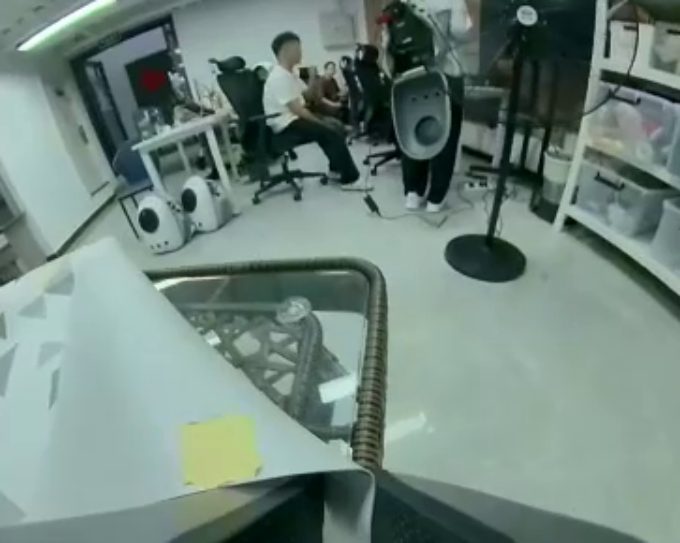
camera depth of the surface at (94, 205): 3.63 m
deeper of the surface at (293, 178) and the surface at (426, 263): the surface at (293, 178)
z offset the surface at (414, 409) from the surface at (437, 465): 0.15 m
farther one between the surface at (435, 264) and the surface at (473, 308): the surface at (435, 264)
